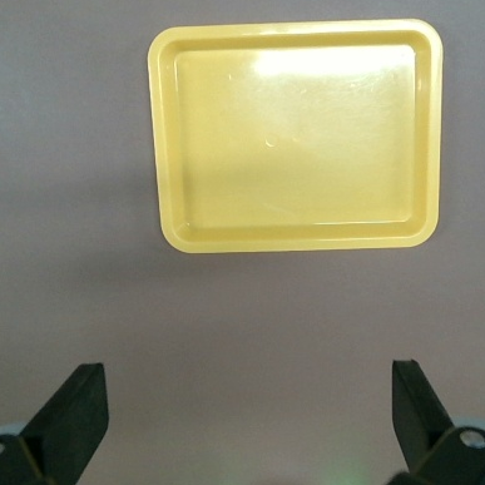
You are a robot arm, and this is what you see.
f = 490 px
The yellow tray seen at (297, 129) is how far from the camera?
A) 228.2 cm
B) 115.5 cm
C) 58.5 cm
C
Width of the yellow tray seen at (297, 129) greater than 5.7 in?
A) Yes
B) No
A
